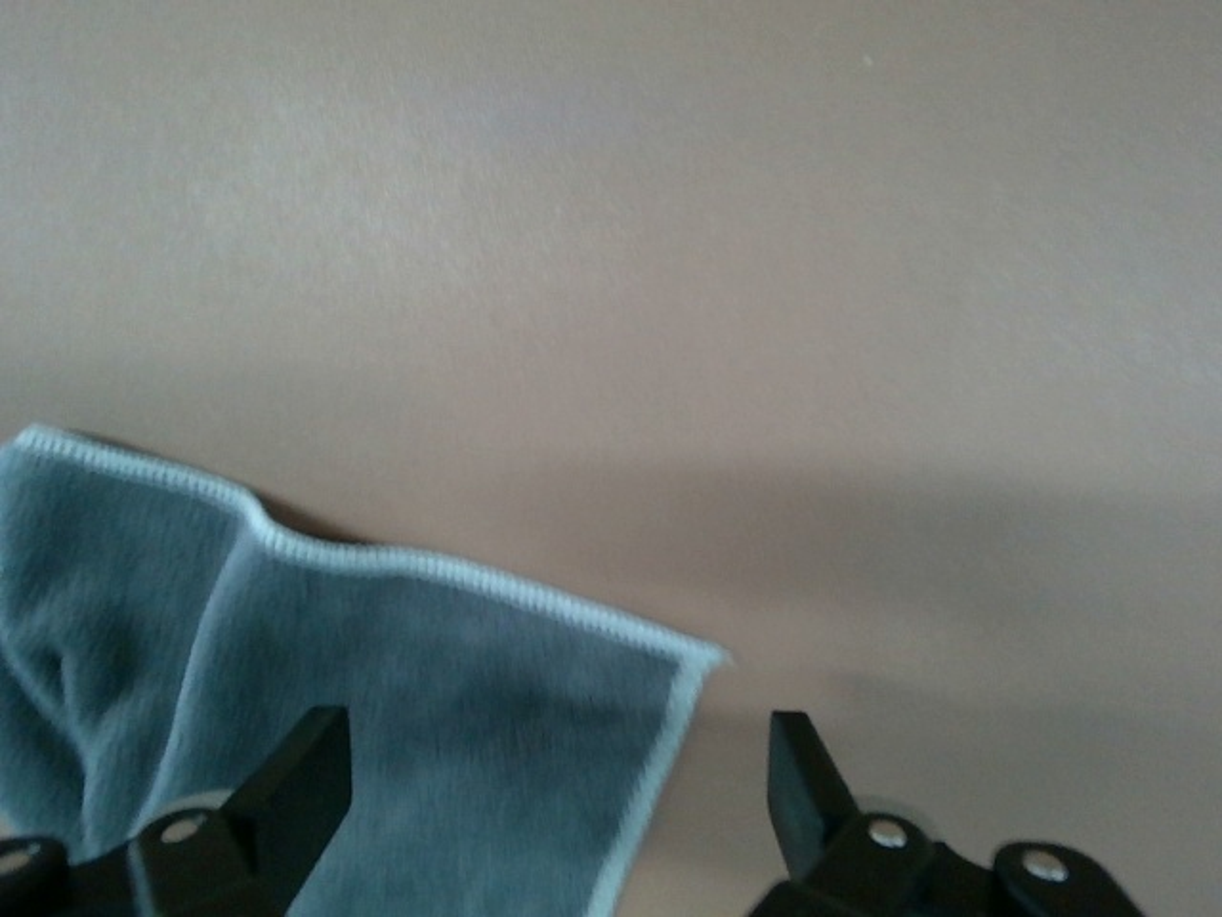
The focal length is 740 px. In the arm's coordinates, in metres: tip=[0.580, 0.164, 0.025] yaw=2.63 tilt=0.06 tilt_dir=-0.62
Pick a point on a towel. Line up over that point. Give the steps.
Towel: at (176, 625)
Spot straight below the gripper: (580, 678)
Offset right in the image ≈ -0.108 m
Offset up in the image ≈ 0.014 m
Image right, in the arm's axes = (cos(yaw), sin(yaw)) = (cos(2.63), sin(2.63)) = (-0.872, 0.490)
Image up, in the arm's axes = (-sin(yaw), cos(yaw)) = (-0.490, -0.872)
Move = offset right × image right + offset up × image up = -0.108 × (-0.872, 0.490) + 0.014 × (-0.490, -0.872) = (0.087, -0.065) m
Target = tip + move = (0.580, 0.164) + (0.087, -0.065) = (0.667, 0.099) m
Length of the move = √(0.087² + (-0.065)²) = 0.109 m
Lined up to begin with (within 0.02 m)? 0.109 ≥ 0.02, so no
